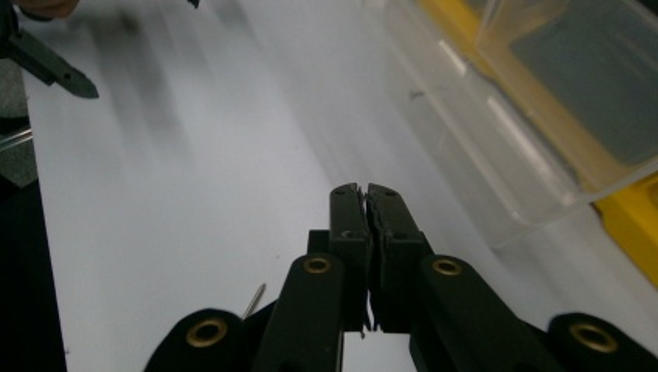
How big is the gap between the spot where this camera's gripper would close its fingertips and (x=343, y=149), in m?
0.12

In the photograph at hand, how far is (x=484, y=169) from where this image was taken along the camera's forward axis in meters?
0.21

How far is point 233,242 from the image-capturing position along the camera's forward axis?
0.21m

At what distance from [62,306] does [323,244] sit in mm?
209

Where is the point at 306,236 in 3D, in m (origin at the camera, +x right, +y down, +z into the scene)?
(-0.013, 0.031, 0.206)

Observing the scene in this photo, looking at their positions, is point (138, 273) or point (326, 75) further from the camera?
point (326, 75)

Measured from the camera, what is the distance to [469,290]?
62mm

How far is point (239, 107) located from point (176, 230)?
97mm

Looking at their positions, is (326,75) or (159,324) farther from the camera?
(326,75)

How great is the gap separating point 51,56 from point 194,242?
0.13 m

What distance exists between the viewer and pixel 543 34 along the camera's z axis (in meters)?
0.17

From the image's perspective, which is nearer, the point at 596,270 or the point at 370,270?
the point at 370,270

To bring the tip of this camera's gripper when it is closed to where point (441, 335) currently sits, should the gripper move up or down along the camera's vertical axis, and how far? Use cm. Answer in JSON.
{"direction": "down", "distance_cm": 1.9}

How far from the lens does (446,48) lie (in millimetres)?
248

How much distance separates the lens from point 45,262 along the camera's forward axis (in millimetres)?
246

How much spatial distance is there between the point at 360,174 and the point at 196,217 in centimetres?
11.0

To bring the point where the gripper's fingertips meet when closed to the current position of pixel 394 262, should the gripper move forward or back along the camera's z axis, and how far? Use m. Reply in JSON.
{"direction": "back", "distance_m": 0.038}

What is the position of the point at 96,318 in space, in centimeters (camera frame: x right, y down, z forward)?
(-13.8, 8.0, 20.0)

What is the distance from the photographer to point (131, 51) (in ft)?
0.91

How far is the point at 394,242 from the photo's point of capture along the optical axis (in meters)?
0.07

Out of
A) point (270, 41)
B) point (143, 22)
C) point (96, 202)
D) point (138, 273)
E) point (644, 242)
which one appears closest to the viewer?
point (644, 242)

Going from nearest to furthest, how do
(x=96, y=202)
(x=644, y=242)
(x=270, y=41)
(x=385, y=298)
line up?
(x=385, y=298) → (x=644, y=242) → (x=96, y=202) → (x=270, y=41)

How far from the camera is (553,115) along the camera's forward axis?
0.20 metres

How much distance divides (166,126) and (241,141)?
6.0 centimetres

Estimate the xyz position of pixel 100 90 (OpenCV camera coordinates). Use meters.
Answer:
(-0.181, -0.075, 0.265)

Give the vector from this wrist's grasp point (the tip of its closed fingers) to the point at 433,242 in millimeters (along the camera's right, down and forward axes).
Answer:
(53, 27, 85)

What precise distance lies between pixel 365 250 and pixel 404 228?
0.01 metres
